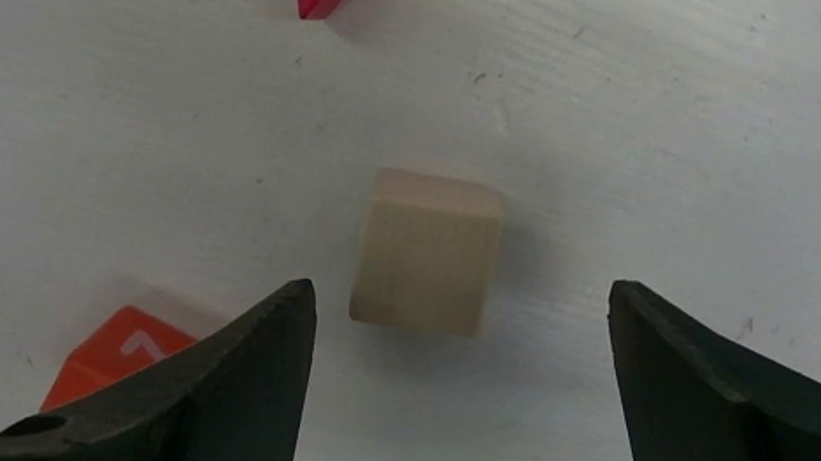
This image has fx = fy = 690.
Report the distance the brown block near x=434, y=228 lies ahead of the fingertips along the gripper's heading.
7 mm
